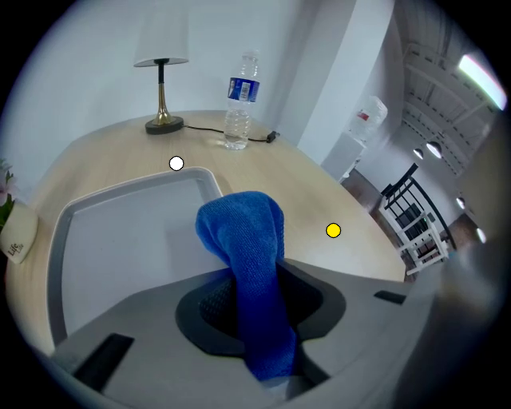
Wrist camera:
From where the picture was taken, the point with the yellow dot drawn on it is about 21 cm away.
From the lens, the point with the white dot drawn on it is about 20 cm away.
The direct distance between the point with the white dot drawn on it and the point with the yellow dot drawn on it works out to 33 cm.
